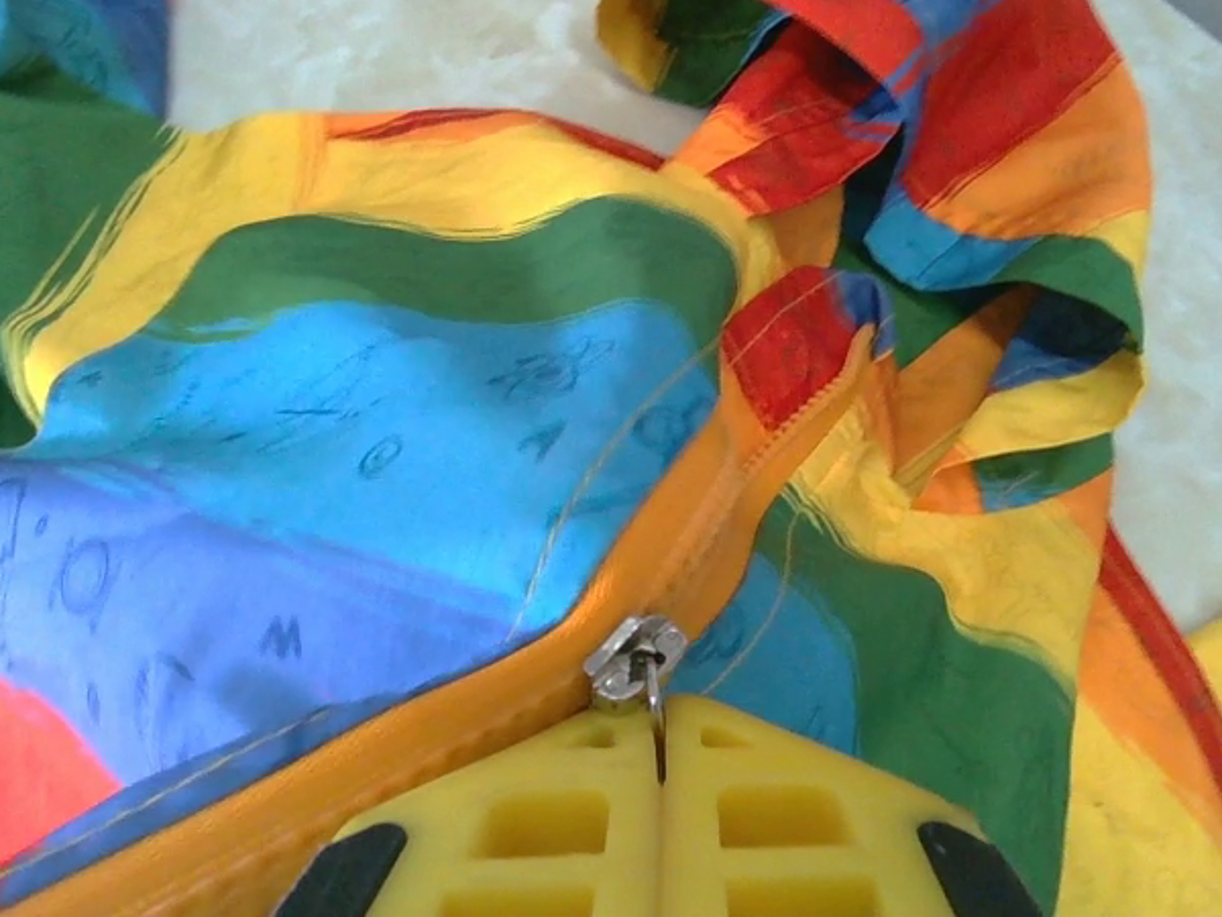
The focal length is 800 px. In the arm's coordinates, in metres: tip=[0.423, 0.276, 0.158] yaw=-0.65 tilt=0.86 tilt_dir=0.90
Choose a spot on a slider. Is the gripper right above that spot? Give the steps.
Slider: at (636, 657)
Where the gripper would land: (641, 762)
Error right in the image ≈ -0.002 m
Error up in the image ≈ 0.008 m
Image right, in the arm's axes = (cos(yaw), sin(yaw)) = (cos(-0.65), sin(-0.65)) = (0.796, -0.605)
Image up, in the arm's axes = (-sin(yaw), cos(yaw)) = (0.605, 0.796)
Move = error right * image right + error up * image up = -0.002 * (0.796, -0.605) + 0.008 * (0.605, 0.796) = (0.003, 0.008) m
New position = tip + move = (0.423, 0.276) + (0.003, 0.008) = (0.426, 0.284) m
Distance to move = sqrt(0.003^2 + 0.008^2) = 0.009 m
Lined up (within 0.02 m)? 0.009 < 0.02, so yes
